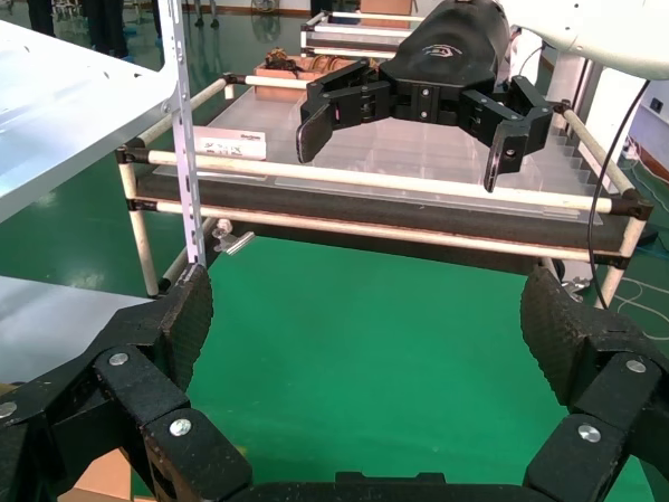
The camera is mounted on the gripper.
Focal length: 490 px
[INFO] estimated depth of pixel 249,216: 110 cm.
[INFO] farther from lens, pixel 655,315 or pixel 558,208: Pixel 655,315.
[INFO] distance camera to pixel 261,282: 74 cm.
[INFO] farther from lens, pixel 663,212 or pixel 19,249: Pixel 663,212.
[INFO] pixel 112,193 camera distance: 263 cm.
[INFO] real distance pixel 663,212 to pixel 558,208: 230 cm.
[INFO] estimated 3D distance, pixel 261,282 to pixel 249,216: 39 cm.
